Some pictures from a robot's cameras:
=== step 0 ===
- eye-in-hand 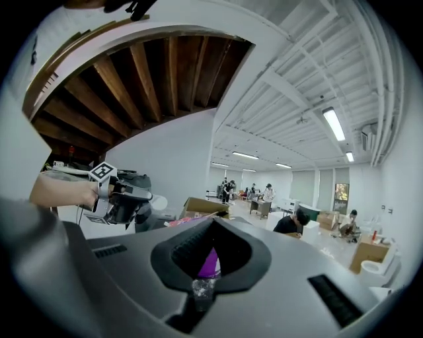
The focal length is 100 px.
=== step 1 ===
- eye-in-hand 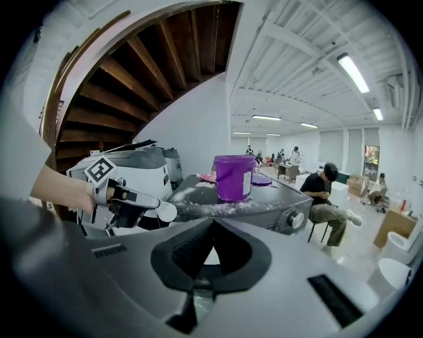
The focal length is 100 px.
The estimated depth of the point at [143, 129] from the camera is 147 cm.
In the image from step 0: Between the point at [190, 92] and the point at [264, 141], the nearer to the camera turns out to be the point at [190, 92].
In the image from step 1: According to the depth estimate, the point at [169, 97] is 129 cm from the camera.
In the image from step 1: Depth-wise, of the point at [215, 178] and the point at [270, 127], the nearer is the point at [215, 178].
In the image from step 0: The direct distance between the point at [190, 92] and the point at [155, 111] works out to 52 cm.
